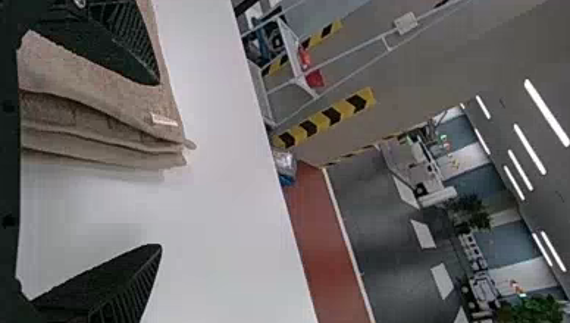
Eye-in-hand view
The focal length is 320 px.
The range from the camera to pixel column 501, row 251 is 11.539 m.
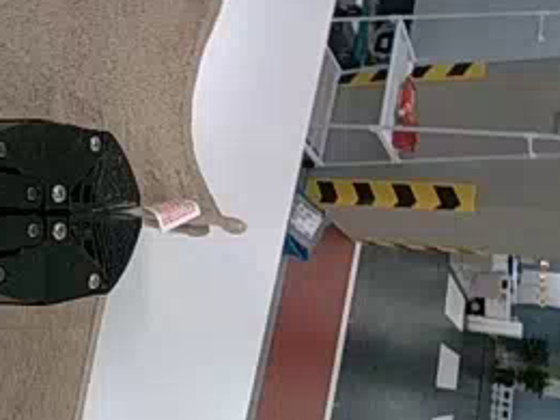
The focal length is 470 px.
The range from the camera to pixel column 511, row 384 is 12.159 m.
